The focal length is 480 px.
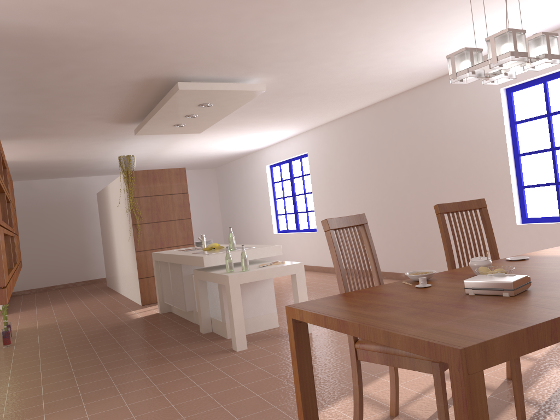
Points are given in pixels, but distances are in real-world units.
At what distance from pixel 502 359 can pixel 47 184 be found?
11.4 meters

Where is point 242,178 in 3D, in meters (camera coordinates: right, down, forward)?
(-0.87, -0.74, 11.28)

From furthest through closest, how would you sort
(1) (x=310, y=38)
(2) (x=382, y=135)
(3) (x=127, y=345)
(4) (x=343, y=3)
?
1. (2) (x=382, y=135)
2. (3) (x=127, y=345)
3. (1) (x=310, y=38)
4. (4) (x=343, y=3)

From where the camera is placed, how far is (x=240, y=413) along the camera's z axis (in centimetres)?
278

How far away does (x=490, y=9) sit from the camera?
3.78 m

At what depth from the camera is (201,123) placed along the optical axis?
6114mm

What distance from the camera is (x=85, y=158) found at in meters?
8.71

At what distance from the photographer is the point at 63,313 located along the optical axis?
7334mm

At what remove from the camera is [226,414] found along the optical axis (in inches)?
110

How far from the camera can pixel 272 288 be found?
4.79 meters

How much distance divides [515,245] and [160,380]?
3791mm

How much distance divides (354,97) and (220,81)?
210 cm

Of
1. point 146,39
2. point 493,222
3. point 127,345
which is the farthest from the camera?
point 493,222

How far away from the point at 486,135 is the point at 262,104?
2.64 meters

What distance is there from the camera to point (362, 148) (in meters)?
7.20

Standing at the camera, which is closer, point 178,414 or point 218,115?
point 178,414

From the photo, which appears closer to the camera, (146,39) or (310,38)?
(146,39)

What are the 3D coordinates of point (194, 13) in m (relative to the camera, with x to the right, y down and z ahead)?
(-0.57, -1.30, 3.23)

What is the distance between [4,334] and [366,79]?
491 centimetres

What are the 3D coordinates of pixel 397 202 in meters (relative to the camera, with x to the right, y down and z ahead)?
(1.61, -0.11, 6.65)

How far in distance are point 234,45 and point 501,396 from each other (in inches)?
121

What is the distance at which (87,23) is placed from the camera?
10.5ft

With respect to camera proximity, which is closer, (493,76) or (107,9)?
(493,76)
